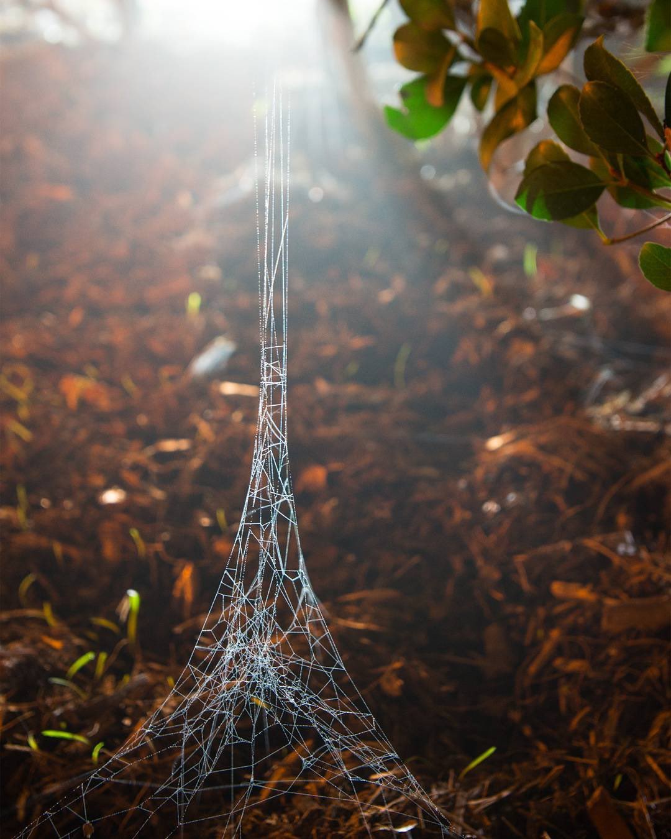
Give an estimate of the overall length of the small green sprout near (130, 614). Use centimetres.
2.7 cm
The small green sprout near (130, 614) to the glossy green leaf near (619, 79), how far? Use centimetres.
31.5 cm
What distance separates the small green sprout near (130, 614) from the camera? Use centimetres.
36.4 cm
